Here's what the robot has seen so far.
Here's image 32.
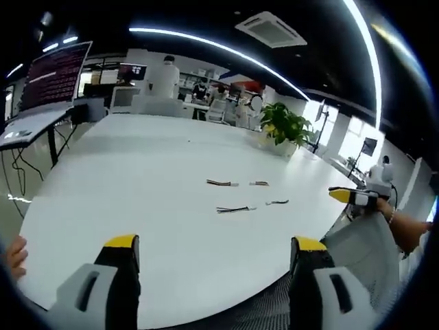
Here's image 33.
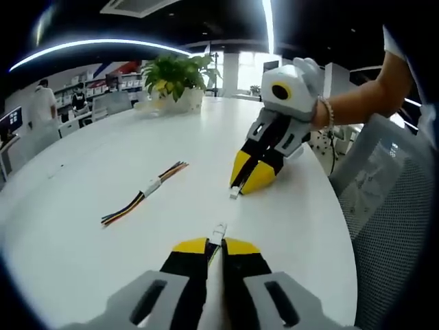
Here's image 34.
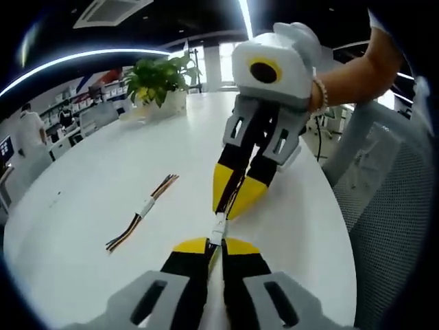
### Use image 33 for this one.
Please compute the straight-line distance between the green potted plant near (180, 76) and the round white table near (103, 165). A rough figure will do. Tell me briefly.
Roughly 20 inches in a straight line.

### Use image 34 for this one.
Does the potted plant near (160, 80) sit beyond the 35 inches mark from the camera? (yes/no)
No.

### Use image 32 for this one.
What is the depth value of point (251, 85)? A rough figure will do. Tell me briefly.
Estimated at 215 inches.

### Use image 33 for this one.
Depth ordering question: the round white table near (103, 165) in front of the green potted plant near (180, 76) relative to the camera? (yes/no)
Yes.

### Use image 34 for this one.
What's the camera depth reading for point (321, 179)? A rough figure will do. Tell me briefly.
I'd say 8 inches.

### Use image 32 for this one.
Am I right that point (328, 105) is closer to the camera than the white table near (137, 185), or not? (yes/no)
No.

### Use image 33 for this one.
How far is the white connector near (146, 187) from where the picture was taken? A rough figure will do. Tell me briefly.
7 inches from the camera.

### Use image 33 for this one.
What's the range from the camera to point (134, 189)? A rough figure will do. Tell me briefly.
I'd say 7 inches.

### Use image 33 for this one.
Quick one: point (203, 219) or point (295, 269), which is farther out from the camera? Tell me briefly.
It's point (203, 219).

